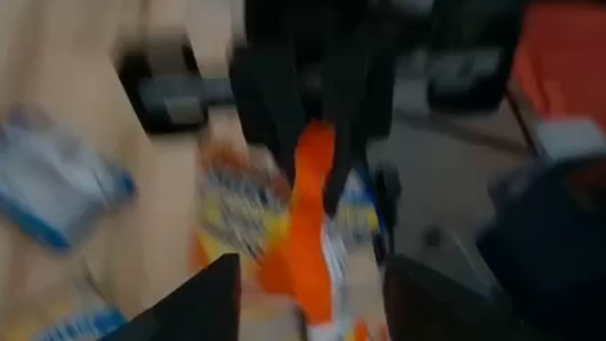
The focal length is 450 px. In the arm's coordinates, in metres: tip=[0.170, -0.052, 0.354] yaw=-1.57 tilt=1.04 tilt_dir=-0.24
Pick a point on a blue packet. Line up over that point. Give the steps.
Blue packet: at (34, 172)
Spot straight below the gripper: below the picture
Gap right in the picture ≈ -0.149 m
Gap up in the picture ≈ 0.245 m
Picture right, in the arm's axes = (cos(yaw), sin(yaw)) = (cos(-1.57), sin(-1.57)) = (0.001, -1.000)
Picture up, in the arm's axes = (-sin(yaw), cos(yaw)) = (1.000, 0.001)
Move = gap right × picture right + gap up × picture up = -0.149 × (0.001, -1.000) + 0.245 × (1.000, 0.001) = (0.245, 0.149) m
New position = tip + move = (0.170, -0.052) + (0.245, 0.149) = (0.415, 0.097) m
Distance to move = √(0.245² + 0.149²) = 0.287 m
Lined up before the move (within 0.02 m)? 0.287 ≥ 0.02, so no
